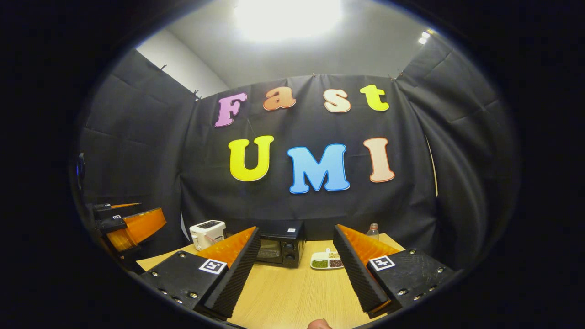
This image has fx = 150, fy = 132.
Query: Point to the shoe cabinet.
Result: No shoe cabinet in view, so I can't say.
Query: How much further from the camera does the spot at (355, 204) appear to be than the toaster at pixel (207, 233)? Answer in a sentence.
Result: The spot at (355, 204) sits 18.3cm further back.
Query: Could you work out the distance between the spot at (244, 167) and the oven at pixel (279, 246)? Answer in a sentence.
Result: I get 57.8cm.
